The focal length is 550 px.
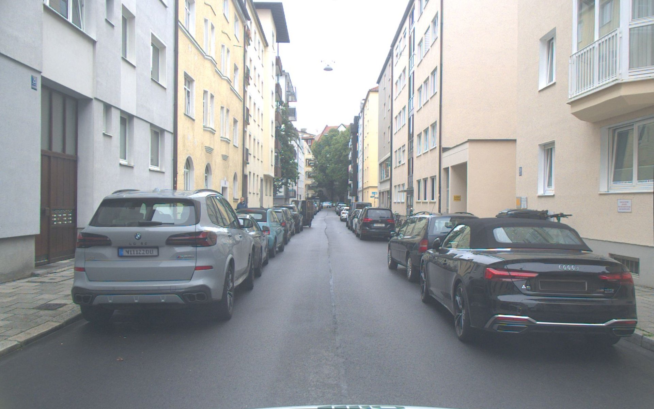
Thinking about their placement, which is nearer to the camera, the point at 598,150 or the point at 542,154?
the point at 598,150

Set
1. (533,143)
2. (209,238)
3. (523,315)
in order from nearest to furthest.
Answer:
1. (523,315)
2. (209,238)
3. (533,143)

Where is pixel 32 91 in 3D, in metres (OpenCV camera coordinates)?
(-5.73, -2.00, 10.49)

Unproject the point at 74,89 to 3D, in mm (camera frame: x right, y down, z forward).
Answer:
(-5776, -2384, 12302)

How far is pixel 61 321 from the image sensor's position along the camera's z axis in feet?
23.8

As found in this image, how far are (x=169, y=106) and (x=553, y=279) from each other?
16876 mm

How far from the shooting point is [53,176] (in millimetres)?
12155

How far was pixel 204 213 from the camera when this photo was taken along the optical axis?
7161 millimetres

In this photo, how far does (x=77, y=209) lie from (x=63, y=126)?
1979mm

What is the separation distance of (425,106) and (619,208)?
72.1ft

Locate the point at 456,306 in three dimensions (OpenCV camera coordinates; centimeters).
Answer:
(157, 127, 697)

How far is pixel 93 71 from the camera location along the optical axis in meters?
13.3

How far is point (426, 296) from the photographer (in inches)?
364

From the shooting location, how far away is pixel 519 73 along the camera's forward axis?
16926 mm

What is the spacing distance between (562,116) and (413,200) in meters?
22.5

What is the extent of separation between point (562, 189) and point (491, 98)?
47.5ft

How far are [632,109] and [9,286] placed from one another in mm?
11828

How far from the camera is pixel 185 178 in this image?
73.4ft

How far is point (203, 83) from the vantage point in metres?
25.6

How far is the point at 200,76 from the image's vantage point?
979 inches

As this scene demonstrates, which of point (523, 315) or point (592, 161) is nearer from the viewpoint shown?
point (523, 315)

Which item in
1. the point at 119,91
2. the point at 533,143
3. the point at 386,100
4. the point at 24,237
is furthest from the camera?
the point at 386,100

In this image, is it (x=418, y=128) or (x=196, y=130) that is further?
(x=418, y=128)
